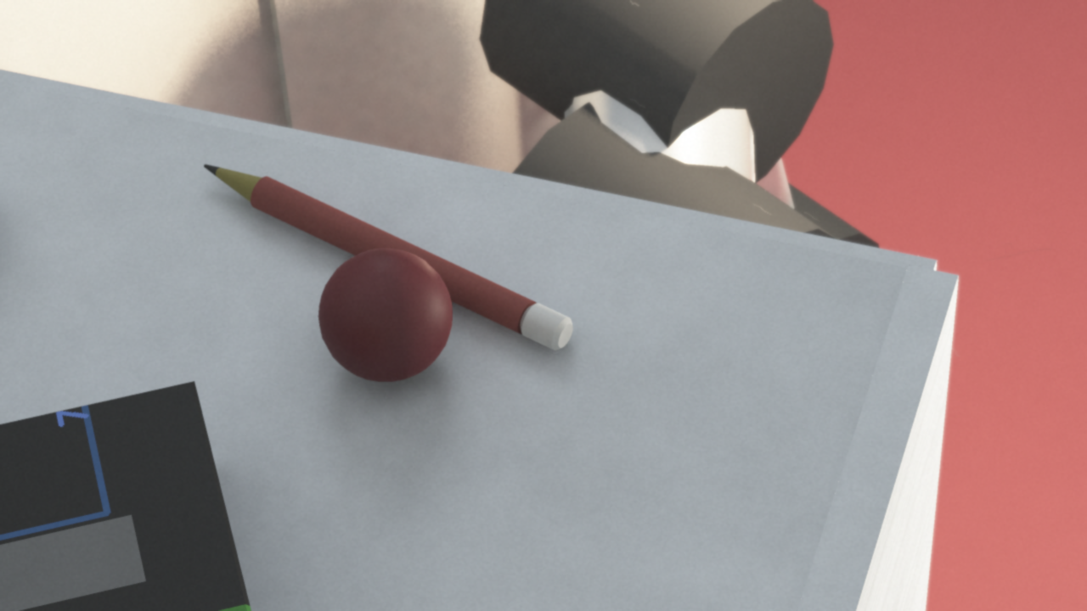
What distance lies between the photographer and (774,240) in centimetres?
64.1

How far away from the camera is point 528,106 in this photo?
131.5 centimetres

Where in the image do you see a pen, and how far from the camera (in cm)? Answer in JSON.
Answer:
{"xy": [374, 238], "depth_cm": 63.5}

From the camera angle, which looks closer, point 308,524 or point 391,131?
point 308,524

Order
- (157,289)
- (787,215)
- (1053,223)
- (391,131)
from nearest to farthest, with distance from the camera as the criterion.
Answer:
(157,289), (787,215), (391,131), (1053,223)

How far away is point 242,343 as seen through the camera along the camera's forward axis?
0.627 metres

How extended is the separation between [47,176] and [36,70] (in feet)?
1.463

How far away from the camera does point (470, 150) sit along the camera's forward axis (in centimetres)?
132.2

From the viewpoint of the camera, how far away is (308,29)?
48.69 inches

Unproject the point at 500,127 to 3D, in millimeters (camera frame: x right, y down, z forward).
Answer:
(-19, -79, 1319)

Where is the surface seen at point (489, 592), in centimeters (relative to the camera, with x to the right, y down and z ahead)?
(-1.1, 5.6, 58.1)

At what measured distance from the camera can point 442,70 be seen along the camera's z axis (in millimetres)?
1281

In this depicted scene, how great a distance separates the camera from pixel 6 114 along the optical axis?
26.59 inches

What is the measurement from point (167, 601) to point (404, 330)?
82 mm

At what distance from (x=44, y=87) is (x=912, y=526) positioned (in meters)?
0.220

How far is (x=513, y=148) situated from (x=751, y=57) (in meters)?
0.286

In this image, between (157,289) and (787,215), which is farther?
(787,215)

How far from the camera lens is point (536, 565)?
1.919 ft
